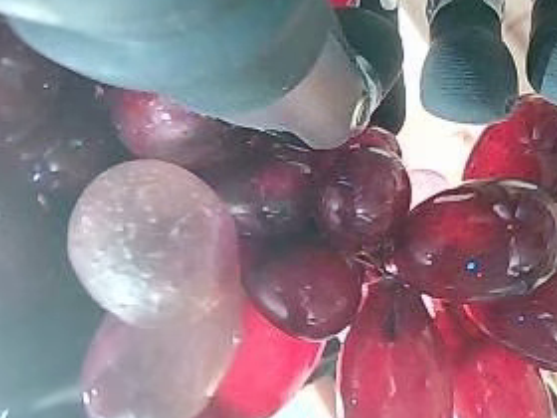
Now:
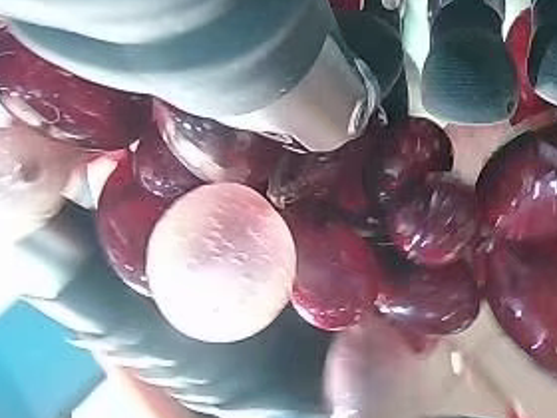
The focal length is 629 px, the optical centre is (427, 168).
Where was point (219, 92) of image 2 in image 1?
on the gripper
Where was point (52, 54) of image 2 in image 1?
on the gripper
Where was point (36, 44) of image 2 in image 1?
on the gripper
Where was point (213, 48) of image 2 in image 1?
on the gripper
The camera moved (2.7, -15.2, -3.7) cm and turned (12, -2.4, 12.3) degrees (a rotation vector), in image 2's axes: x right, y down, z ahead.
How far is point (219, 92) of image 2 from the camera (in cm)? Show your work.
Same point in image 1: it moves with the camera, so can't triangulate
Depth by eye ≈ 7.0 cm
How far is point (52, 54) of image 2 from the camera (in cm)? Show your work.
Same point in image 1: it moves with the camera, so can't triangulate
Depth by eye ≈ 6.1 cm
